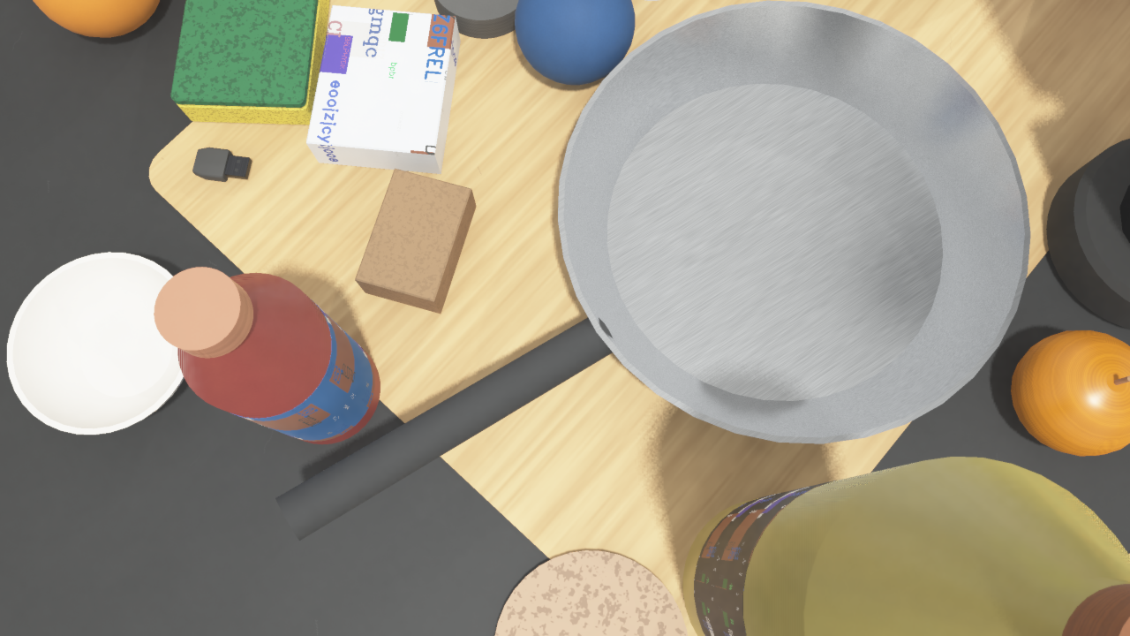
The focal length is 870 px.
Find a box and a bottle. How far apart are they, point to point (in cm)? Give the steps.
Box: pixel (385, 89), depth ≈ 48.2 cm
Bottle: pixel (267, 354), depth ≈ 33.0 cm
Difference in the image plane ≈ 14.0 cm
Depth difference = 48.2 − 33.0 = 15.2 cm
Distance = √(difference in the image plane² + depth difference²) = √(14.0² + 15.2²) = 20.7 cm
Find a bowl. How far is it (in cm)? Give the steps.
Position in the image: (94, 345)
Edges: (83, 257), (101, 433)
Apparent size = √((101 − 83)² + (433 − 257)²) = 177 px
Real size ≈ 9.3 cm
Distance from the camera = focal length × real size / apparent size = 870 × 9.3 / 177 = 45.7 cm
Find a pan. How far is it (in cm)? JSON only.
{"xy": [761, 241], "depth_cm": 48.4}
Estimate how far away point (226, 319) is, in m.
0.302
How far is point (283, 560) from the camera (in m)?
0.447
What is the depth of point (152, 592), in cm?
44.3
